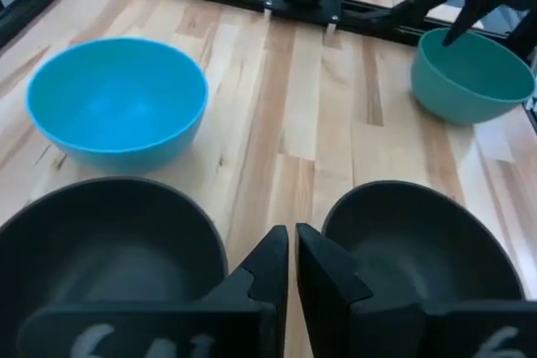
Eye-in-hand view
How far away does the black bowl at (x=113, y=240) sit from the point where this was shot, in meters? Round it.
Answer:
The depth is 0.25 m.
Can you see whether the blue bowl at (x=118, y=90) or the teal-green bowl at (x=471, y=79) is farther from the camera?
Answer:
The teal-green bowl lies farther out.
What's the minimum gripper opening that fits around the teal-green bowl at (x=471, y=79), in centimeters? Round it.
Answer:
Approximately 14 cm.
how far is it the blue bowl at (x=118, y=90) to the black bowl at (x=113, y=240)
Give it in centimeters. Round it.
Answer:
~17 cm
